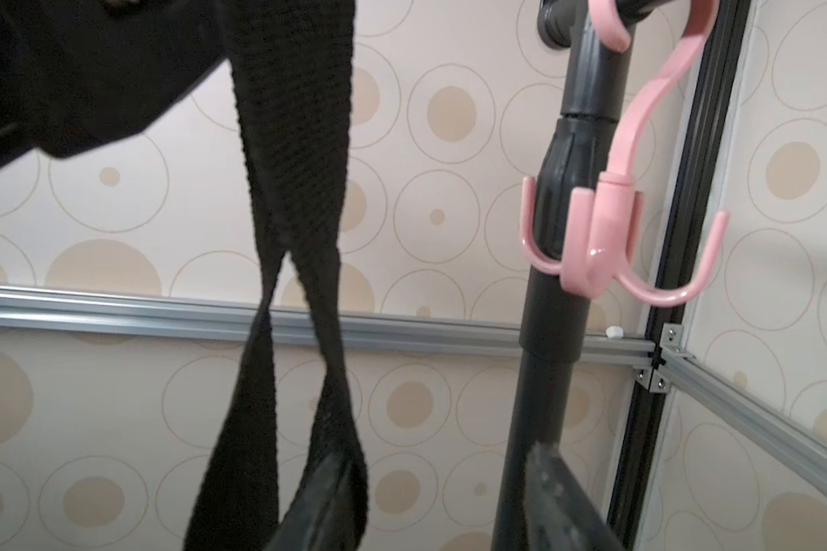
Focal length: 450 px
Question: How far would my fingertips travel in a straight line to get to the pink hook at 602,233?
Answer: About 0.092 meters

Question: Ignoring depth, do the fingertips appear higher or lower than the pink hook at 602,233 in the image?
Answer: Lower

